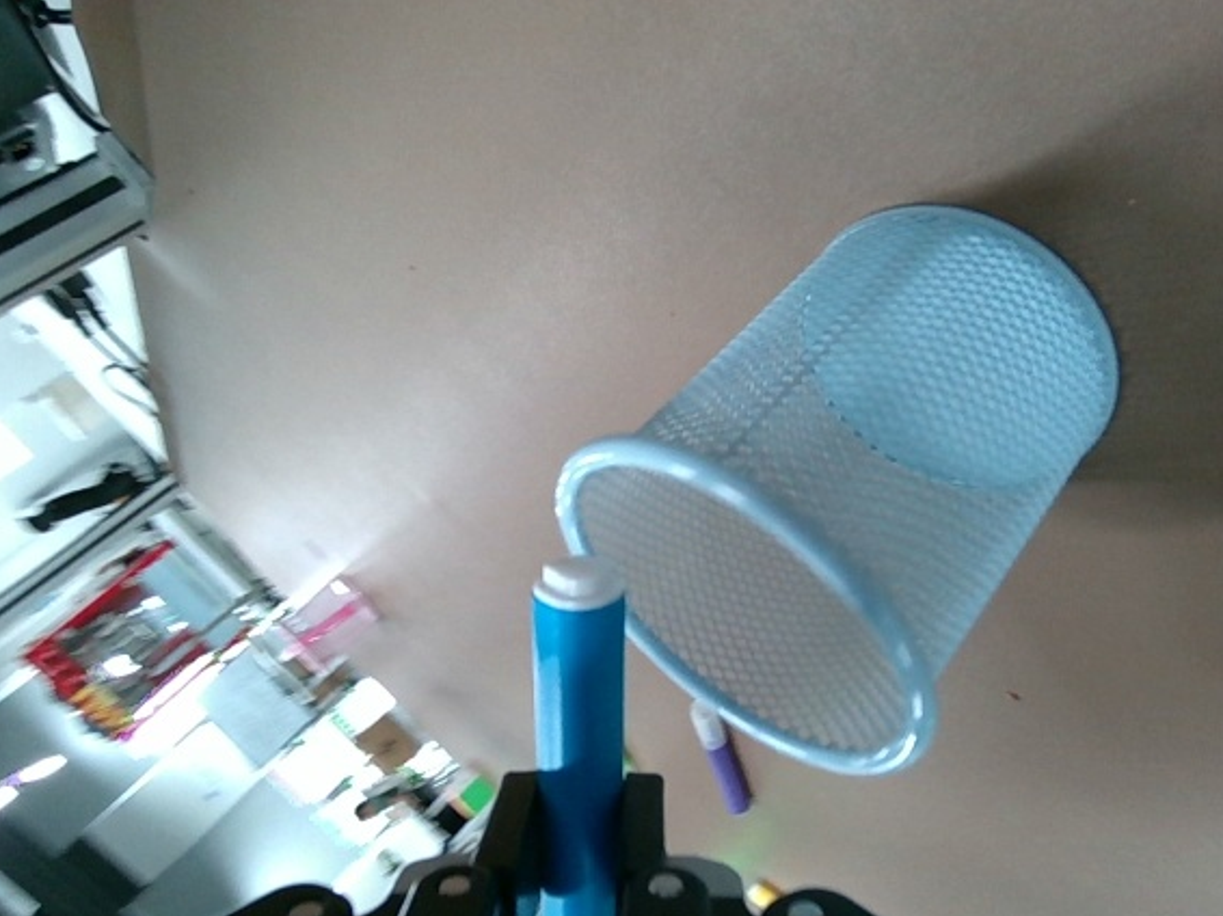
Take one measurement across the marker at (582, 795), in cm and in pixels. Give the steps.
Physical size ≈ 1.4 cm
Opposite edges: (539, 795), (619, 795)
Apparent size = 619 − 539 = 80 px
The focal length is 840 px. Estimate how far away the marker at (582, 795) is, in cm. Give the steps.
Distance from the camera = focal length × physical size / apparent size = 840 × 1.4 / 80 = 14.7 cm
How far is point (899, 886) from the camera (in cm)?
49.9
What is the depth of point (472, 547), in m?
0.599
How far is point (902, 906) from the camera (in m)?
0.525
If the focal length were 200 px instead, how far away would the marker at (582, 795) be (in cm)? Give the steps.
Distance from the camera = focal length × physical size / apparent size = 200 × 1.4 / 80 = 3.5 cm
